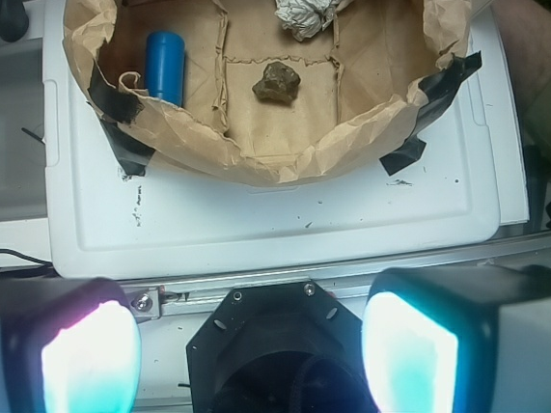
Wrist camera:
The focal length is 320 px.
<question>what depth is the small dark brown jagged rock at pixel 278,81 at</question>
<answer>Roughly 26.8 centimetres.</answer>
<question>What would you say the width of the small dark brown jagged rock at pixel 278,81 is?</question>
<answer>Roughly 3.6 centimetres.</answer>
